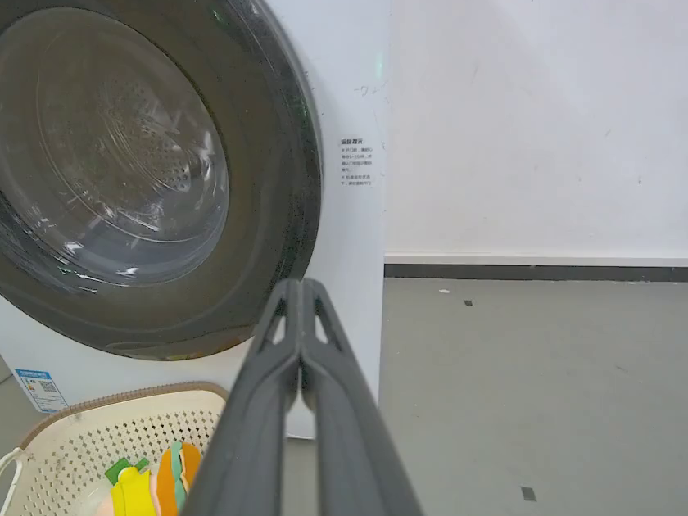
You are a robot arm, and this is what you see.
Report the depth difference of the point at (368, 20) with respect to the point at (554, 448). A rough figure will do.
Approximately -32 centimetres.
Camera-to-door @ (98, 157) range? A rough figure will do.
Close to 45 centimetres.
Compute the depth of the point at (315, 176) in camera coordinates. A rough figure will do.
Maybe 35 centimetres.
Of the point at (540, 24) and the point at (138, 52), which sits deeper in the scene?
the point at (540, 24)
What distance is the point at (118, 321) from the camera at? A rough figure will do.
Roughly 47 centimetres.
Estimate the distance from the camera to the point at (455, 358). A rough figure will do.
82 centimetres from the camera.
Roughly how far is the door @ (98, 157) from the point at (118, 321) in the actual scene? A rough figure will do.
It comes to 20 centimetres.
